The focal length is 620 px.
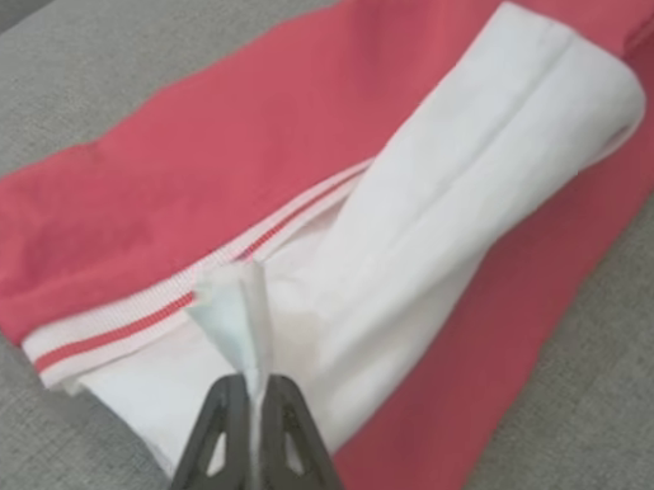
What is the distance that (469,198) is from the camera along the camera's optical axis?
0.15m

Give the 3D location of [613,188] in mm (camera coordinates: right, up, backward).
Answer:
(86, 16, -202)

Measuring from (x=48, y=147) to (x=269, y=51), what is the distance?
3.43 inches

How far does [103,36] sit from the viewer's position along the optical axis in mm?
271

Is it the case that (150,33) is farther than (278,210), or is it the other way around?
(150,33)

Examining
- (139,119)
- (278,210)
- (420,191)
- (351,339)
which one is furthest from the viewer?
(139,119)

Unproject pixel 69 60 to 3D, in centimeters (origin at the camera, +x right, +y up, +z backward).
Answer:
(-10.7, 7.7, -26.2)

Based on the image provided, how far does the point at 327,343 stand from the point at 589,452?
3.11 inches

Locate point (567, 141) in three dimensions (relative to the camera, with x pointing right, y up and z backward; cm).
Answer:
(5.5, 2.3, -15.6)

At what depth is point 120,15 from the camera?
0.28 metres

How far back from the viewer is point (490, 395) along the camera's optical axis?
6.36 inches

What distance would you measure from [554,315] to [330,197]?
0.228ft

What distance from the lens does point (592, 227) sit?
0.638 feet

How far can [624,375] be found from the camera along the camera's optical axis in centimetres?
17.1

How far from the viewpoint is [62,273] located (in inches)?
6.40

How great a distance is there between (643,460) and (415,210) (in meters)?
0.09

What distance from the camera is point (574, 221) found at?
0.636 feet

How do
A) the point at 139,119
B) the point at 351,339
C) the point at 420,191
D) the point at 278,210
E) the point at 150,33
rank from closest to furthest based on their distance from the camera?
the point at 351,339, the point at 420,191, the point at 278,210, the point at 139,119, the point at 150,33

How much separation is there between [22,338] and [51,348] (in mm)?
10

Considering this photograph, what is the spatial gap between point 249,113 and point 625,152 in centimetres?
11.7

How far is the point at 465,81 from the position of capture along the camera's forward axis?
0.17 m

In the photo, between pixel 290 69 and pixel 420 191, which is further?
pixel 290 69
